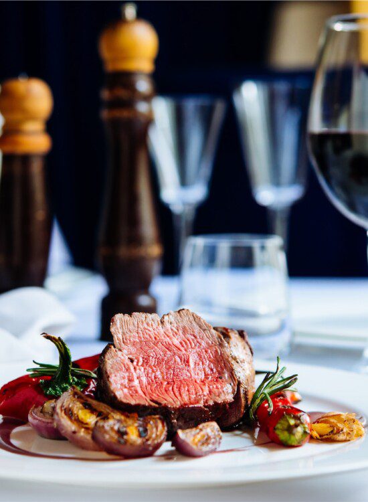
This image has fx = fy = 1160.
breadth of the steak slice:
9.2 centimetres.
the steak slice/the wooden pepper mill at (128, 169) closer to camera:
The steak slice.
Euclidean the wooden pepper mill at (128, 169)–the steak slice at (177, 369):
28.5 centimetres.
